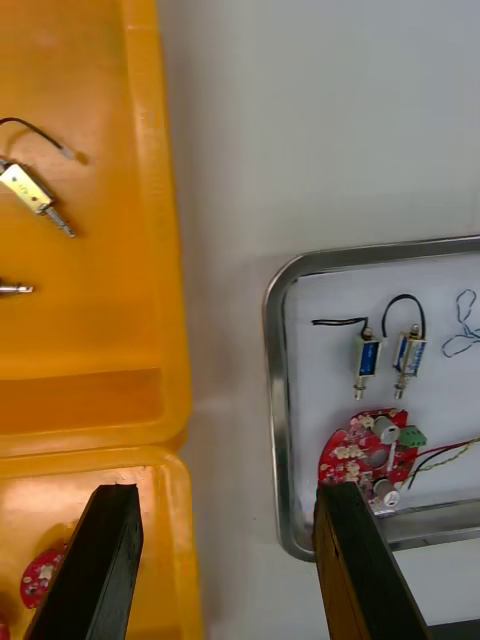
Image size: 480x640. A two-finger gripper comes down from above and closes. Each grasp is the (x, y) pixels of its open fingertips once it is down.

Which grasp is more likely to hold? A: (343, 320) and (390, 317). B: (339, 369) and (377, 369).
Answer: B

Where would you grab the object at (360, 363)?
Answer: [[336, 365], [381, 366]]

